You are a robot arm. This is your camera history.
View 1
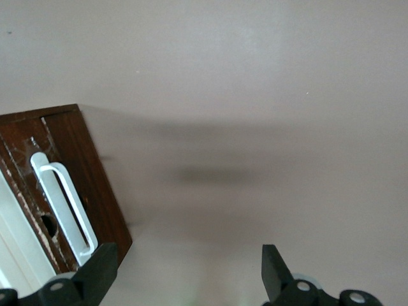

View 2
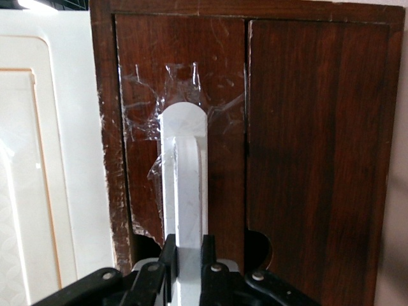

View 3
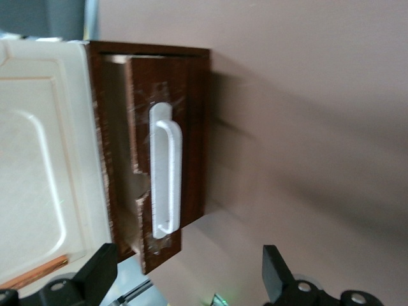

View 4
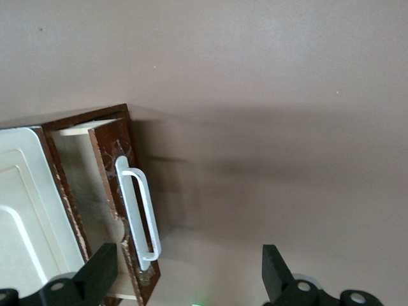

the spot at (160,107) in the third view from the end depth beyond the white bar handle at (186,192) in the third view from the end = 2.3 centimeters.
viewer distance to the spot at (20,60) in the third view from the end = 14.9 centimeters.
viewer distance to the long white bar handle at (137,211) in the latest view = 41.1 centimeters.
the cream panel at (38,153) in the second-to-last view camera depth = 30.9 centimeters.
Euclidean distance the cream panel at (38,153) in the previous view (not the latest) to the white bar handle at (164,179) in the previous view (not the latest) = 16.2 centimeters.
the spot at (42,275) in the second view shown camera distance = 17.4 centimeters.
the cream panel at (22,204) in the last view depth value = 31.4 centimeters.
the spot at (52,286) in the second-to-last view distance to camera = 9.9 centimeters.
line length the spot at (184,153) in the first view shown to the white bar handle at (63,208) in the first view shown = 24.1 centimeters.
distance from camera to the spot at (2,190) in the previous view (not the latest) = 30.2 centimeters.
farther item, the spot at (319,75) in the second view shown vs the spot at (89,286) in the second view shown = The spot at (319,75) in the second view shown.
